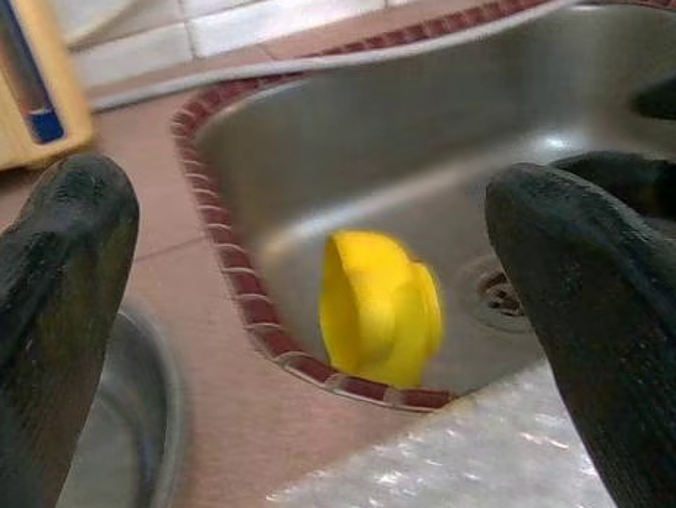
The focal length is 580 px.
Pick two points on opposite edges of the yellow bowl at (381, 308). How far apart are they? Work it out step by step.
Physical size ≈ 7.1 cm
Opposite edges: (321, 304), (441, 313)
Apparent size = sqrt((441 - 321)^2 + (313 - 304)^2) = 120 px
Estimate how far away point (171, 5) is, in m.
0.49
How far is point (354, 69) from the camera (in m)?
0.47
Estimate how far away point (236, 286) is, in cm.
25.2
